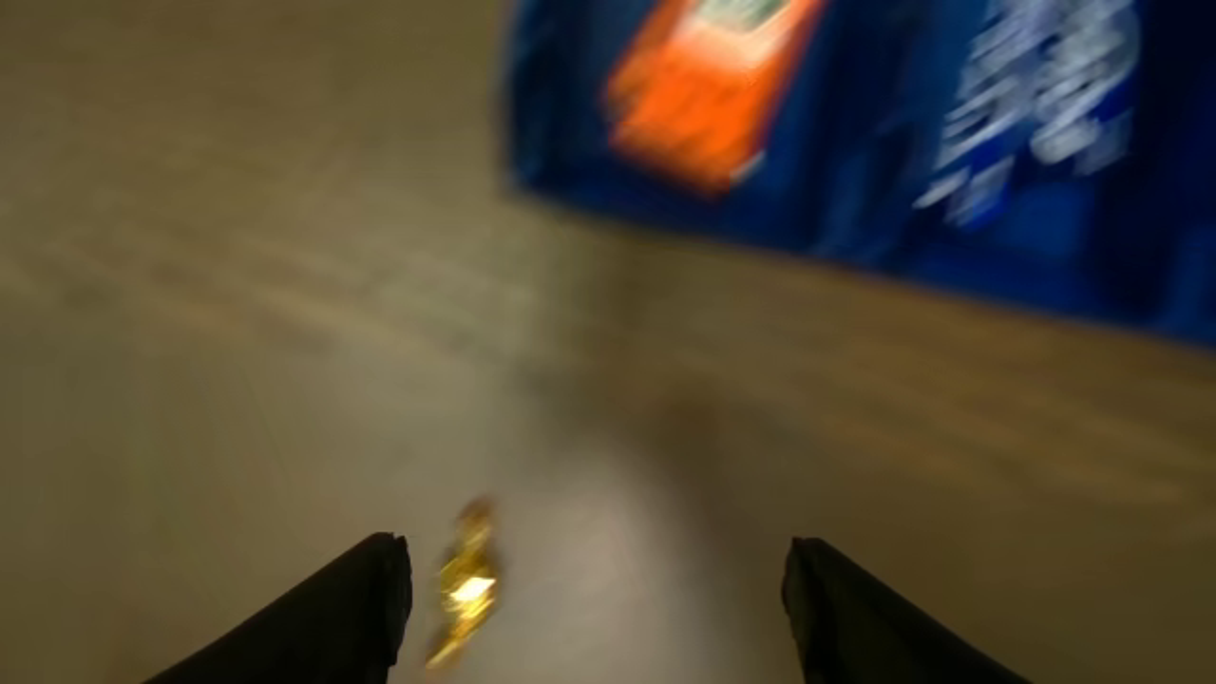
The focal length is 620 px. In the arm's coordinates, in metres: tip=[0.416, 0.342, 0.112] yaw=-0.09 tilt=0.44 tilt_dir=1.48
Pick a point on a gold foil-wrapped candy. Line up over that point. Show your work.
Gold foil-wrapped candy: at (470, 572)
Going straight down, the gripper lands at: (609, 417)
Offset right in the image ~ -0.048 m
Offset up in the image ~ -0.057 m
Image right, in the arm's axes = (cos(yaw), sin(yaw)) = (cos(-0.09), sin(-0.09)) = (0.996, -0.090)
Image up, in the arm's axes = (-sin(yaw), cos(yaw)) = (0.090, 0.996)
Move = offset right * image right + offset up * image up = -0.048 * (0.996, -0.090) + (-0.057) * (0.090, 0.996) = (-0.053, -0.052) m
Goal = tip + move = (0.416, 0.342) + (-0.053, -0.052) = (0.363, 0.290) m
Distance to move = sqrt((-0.053)**2 + (-0.052)**2) = 0.074 m
Lined up to begin with (within 0.02 m)? 0.074 >= 0.02, so no
